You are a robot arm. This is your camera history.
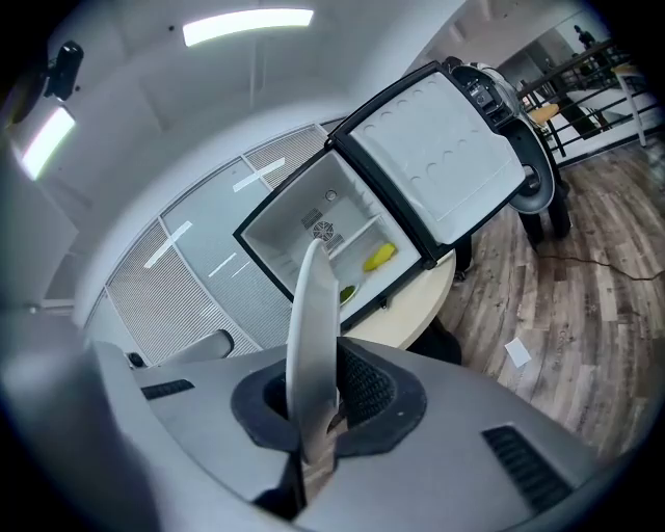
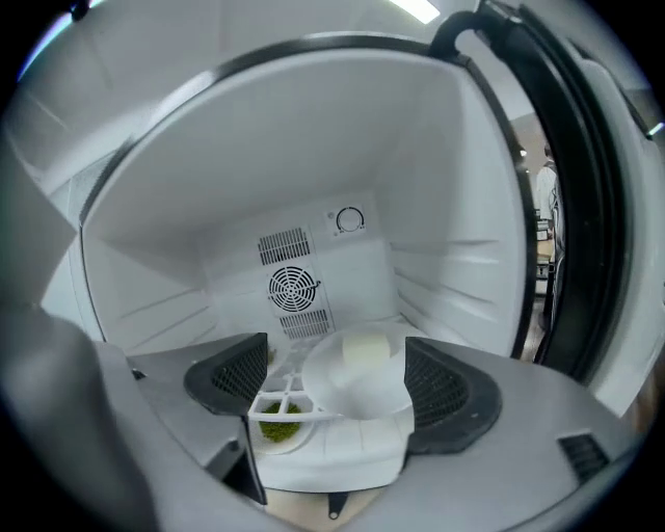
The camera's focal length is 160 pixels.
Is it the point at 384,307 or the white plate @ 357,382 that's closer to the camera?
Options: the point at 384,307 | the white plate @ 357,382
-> the white plate @ 357,382
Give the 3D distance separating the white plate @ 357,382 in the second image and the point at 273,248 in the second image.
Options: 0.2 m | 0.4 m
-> 0.2 m
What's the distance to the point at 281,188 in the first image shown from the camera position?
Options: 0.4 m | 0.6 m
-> 0.4 m
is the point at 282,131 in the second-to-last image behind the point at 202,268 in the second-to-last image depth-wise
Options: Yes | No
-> Yes
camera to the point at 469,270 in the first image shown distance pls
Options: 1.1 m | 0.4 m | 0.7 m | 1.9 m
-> 1.1 m
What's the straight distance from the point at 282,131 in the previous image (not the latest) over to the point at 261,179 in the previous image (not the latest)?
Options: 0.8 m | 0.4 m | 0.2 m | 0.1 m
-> 0.8 m
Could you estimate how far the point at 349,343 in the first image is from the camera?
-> 0.1 m
